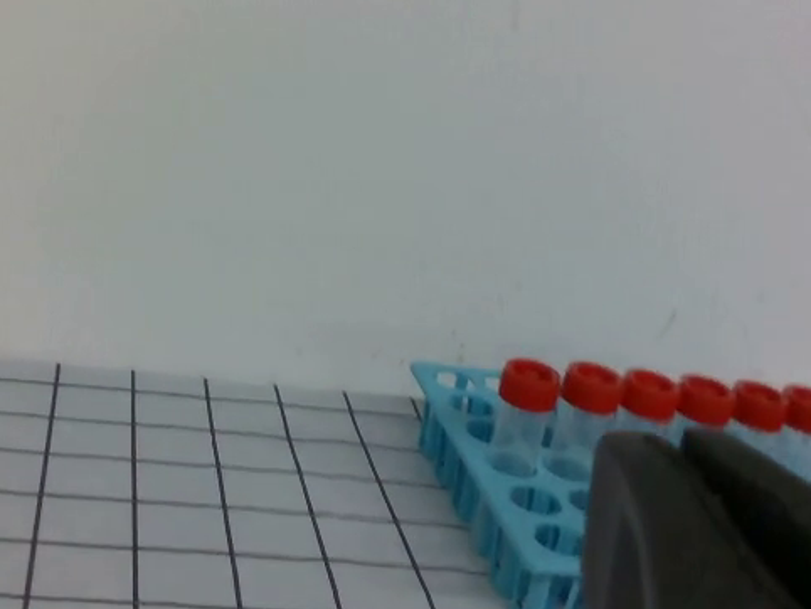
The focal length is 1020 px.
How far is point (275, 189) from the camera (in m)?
0.63
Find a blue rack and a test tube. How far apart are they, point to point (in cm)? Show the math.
Blue rack: pixel (527, 520), depth ~ 47.7 cm
Test tube: pixel (527, 381), depth ~ 49.7 cm
Gap across the image ~ 6.2 cm
Depth gap = 49.7 - 47.7 = 2.0 cm
Distance = sqrt(gap across the image**2 + depth gap**2) = sqrt(6.2**2 + 2.0**2) = 6.5 cm
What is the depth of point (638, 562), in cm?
9.6
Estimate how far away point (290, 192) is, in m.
0.63
